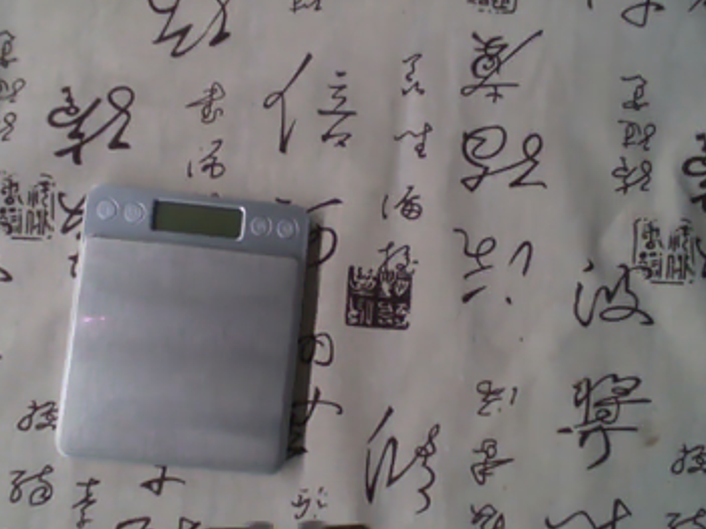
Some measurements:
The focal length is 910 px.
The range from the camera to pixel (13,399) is 41.3 centimeters.
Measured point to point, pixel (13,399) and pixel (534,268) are 25.3 centimeters apart.
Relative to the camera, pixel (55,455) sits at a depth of 41.2 centimeters.
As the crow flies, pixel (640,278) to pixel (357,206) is 14.0 centimeters.
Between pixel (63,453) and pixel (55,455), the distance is 0.7 centimeters.
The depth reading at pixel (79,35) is 43.6 centimeters.
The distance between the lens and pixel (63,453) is 40.7 centimeters.
